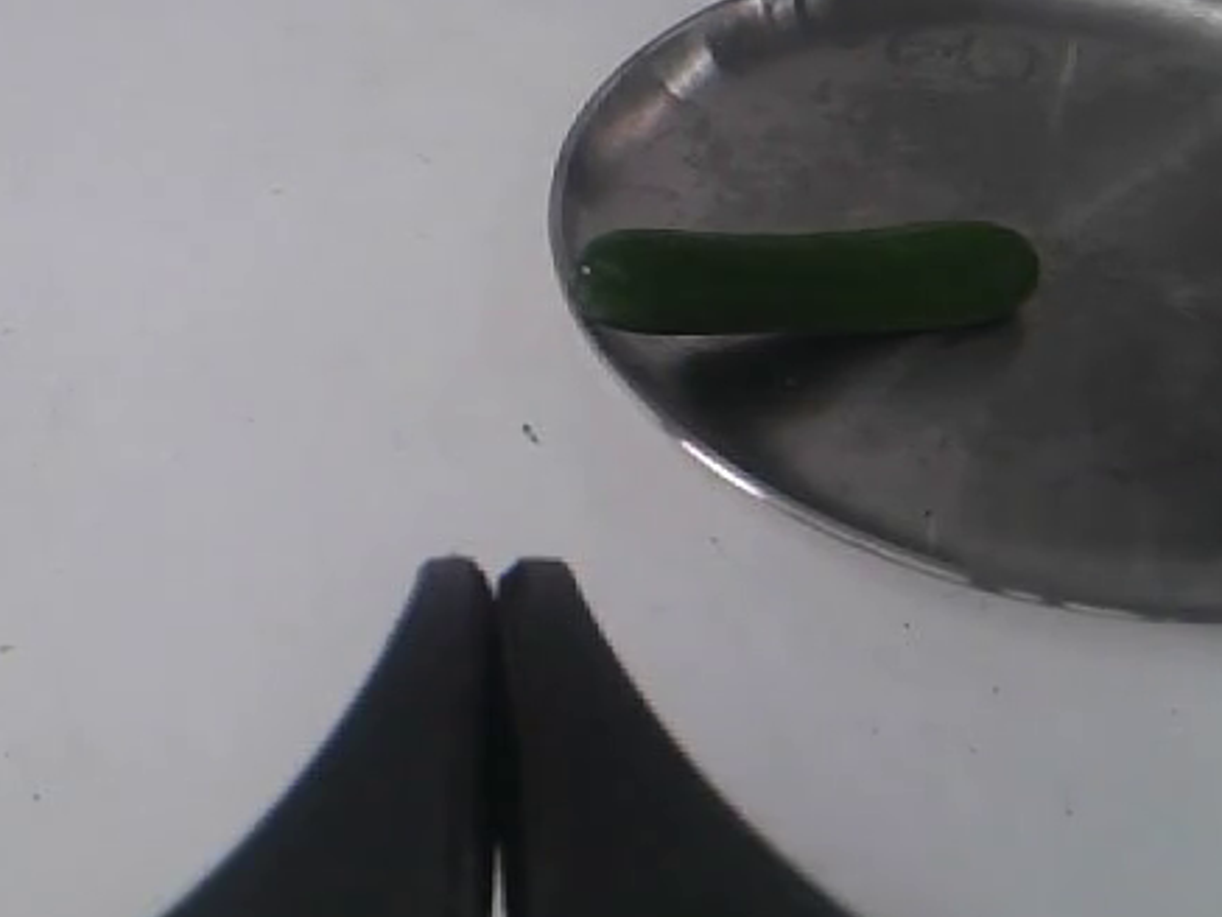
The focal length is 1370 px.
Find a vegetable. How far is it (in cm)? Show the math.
Pixel: (812, 278)
Edge pixels: (577, 289), (1038, 276)
Size in the image = √((1038 - 577)² + (289 - 276)²) = 461 px
Physical size ≈ 11.1 cm
Depth = focal length × physical size / size in the image = 1370 × 11.1 / 461 = 33.0 cm
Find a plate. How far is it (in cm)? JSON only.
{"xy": [1150, 412], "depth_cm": 30.2}
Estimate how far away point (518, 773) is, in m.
0.086
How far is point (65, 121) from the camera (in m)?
0.438
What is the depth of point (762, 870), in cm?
7.3
